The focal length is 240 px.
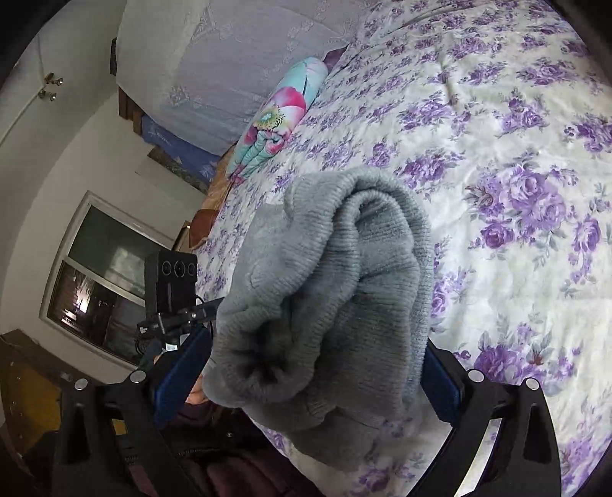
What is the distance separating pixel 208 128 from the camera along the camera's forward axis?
108.0 cm

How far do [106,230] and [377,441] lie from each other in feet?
7.32

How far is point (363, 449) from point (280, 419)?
0.05 metres

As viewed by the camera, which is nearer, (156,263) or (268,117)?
(156,263)

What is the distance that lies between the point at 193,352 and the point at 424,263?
104 millimetres

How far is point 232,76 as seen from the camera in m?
0.76

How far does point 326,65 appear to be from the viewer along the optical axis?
0.63 metres

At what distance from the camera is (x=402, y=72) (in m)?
0.28

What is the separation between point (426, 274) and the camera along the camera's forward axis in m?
0.09

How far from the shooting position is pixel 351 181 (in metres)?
0.08

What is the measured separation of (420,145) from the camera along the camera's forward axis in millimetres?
181

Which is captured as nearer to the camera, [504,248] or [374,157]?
[504,248]

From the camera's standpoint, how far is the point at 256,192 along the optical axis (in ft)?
1.83

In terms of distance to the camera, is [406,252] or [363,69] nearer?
[406,252]

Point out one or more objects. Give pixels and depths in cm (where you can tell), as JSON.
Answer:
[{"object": "lace-covered headboard", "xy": [230, 57]}, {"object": "quilt", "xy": [516, 172]}, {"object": "grey pants", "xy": [329, 291], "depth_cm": 8.0}, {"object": "rolled turquoise floral blanket", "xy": [279, 115], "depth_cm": 54.8}]

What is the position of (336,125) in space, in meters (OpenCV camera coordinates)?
(0.055, -0.258, 0.394)

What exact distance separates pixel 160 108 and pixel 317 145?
47.35 inches

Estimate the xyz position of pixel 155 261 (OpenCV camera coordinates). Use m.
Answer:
(-0.186, 0.001, 0.246)
